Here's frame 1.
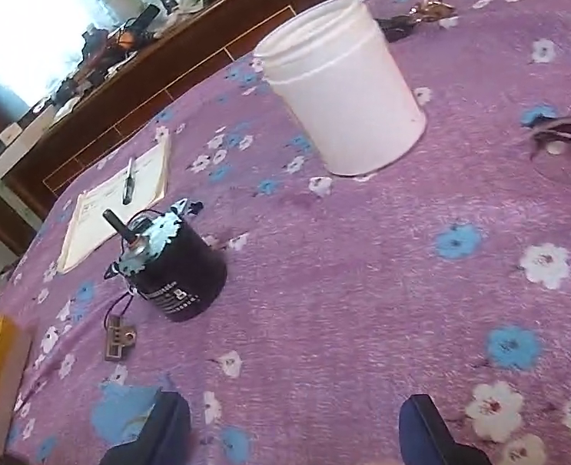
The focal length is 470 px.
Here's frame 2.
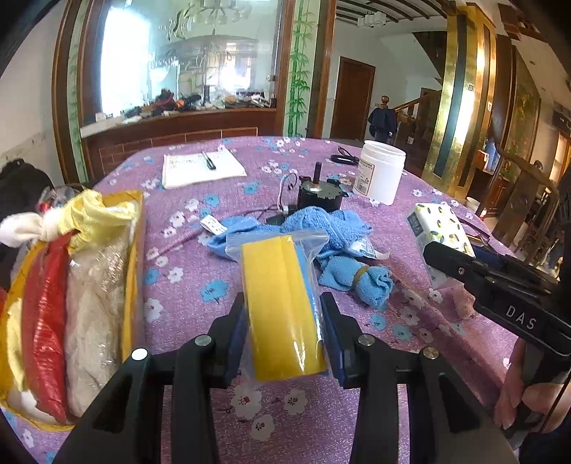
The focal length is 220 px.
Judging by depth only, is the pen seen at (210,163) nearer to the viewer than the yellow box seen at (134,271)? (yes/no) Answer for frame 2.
no
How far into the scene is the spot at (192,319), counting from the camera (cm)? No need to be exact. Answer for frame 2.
The spot at (192,319) sits about 17 centimetres away.
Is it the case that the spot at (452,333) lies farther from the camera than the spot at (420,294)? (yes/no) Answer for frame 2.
no
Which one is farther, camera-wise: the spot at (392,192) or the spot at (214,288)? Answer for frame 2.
It would be the spot at (392,192).
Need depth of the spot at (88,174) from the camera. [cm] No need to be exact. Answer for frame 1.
79 centimetres from the camera.
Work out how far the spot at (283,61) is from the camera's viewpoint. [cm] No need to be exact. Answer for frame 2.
It's 91 centimetres away.
